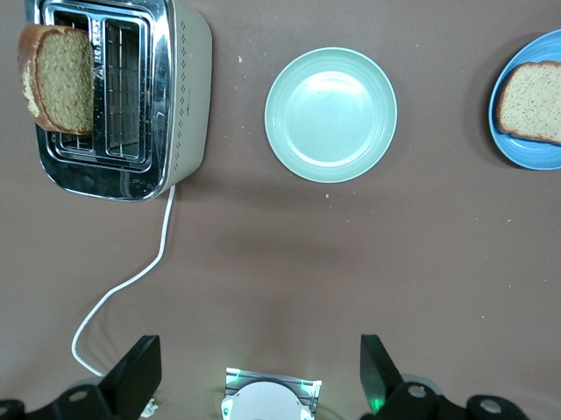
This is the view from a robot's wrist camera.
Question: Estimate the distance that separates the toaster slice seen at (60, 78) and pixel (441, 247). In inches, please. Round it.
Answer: The distance is about 23 inches.

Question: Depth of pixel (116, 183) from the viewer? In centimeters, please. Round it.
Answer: Roughly 39 centimeters from the viewpoint.

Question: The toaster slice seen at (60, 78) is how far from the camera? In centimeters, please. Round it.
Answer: Estimated at 34 centimeters.

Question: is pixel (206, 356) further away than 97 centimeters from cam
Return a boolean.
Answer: False

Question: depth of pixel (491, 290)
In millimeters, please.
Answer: Roughly 613 millimeters from the viewpoint.

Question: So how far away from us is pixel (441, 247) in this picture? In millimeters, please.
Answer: About 592 millimeters from the camera.

